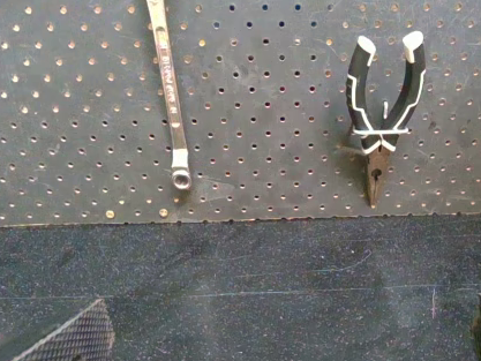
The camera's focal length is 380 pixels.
- Tell me whether the jaws would still fall short of the pegboard near (47, 151) once pushed 12 centimeters along their axis. Answer yes or no.
- Yes
- Tell me whether the jaws would still fall short of the silver wrench near (157, 5) once pushed 40 centimeters along their axis. Answer yes or no.
- No
- Tell me whether the jaws would still fall short of the pliers near (380, 138) once pushed 50 centimeters along their axis. Answer yes or no.
- No
- Relative to my fingertips, how far to the side is the silver wrench near (157, 5)?
- Left 10.2 centimeters
- Looking at the gripper, is the pegboard near (47, 151) off to its left or its right?
- Left
- Sideways adjustment for the pliers near (380, 138)?
- Right 6.7 centimeters
- In the wrist camera image, does the gripper need to move up or down to point straight at the silver wrench near (157, 5)?
- Up
